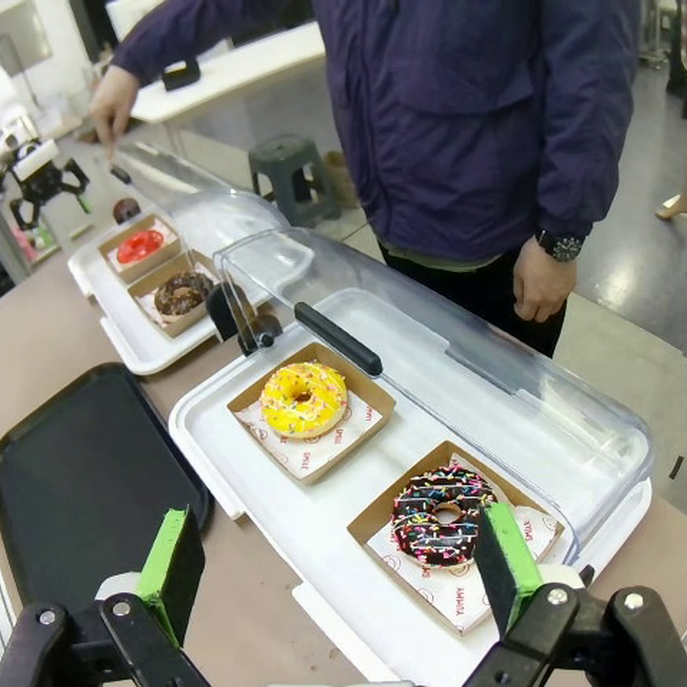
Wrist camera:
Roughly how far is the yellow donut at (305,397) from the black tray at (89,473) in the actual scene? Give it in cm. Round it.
about 29 cm
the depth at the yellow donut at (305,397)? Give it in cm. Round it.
about 56 cm
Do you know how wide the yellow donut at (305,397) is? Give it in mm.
about 93 mm
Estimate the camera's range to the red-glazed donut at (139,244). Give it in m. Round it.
about 0.85 m
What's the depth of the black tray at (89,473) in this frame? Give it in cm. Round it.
about 56 cm
